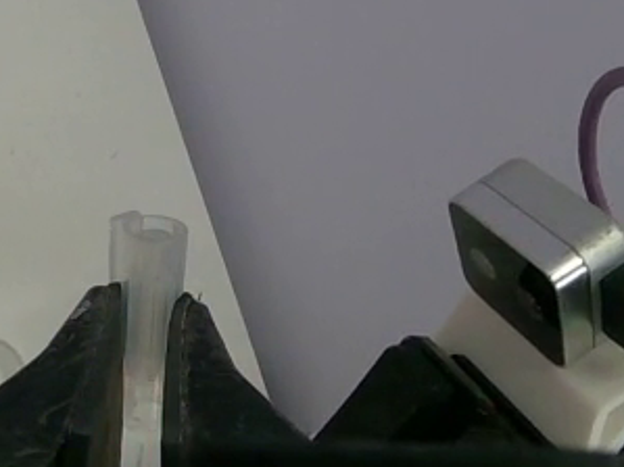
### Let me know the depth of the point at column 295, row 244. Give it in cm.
87.5

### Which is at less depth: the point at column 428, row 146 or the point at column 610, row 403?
point at column 610, row 403

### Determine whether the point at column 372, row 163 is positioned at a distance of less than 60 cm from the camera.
No

